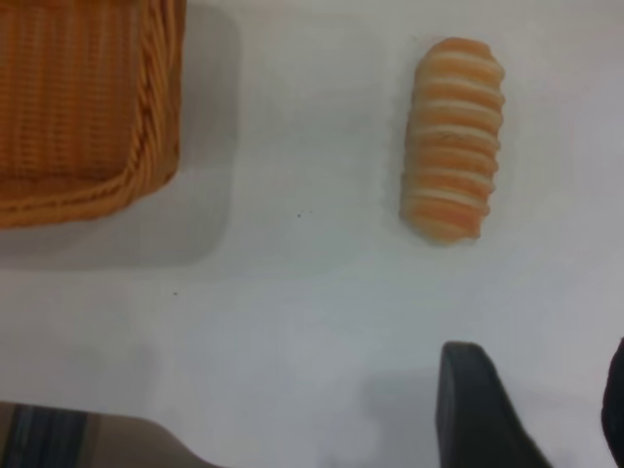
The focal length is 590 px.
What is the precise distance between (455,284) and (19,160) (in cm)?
32.2

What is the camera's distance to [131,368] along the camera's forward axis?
0.40 m

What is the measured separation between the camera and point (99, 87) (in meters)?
0.44

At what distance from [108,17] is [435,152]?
257 millimetres

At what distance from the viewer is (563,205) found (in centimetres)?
41.9

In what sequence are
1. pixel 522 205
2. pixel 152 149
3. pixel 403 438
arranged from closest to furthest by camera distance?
pixel 152 149
pixel 403 438
pixel 522 205

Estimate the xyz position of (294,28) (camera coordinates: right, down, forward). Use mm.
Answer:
(-9, -161, 456)

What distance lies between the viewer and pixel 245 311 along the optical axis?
16.08 inches

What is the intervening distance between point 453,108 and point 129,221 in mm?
238

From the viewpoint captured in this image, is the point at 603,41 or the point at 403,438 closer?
the point at 403,438

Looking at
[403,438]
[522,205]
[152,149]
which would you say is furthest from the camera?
[522,205]

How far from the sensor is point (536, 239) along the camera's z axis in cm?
41.4

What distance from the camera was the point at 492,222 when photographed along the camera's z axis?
0.42m

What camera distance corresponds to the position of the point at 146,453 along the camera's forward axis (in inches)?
15.34

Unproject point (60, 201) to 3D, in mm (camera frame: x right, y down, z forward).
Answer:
(-140, -21, 340)

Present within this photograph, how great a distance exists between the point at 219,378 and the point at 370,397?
0.333 ft

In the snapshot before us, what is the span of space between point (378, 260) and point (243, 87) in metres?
0.17

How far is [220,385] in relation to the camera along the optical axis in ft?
1.31

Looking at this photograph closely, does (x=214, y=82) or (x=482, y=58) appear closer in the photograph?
(x=482, y=58)

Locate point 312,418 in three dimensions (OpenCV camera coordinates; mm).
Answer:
(3, 119, 391)

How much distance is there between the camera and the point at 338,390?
1.296 feet

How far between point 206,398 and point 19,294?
0.493 feet

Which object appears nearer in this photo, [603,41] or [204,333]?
[204,333]
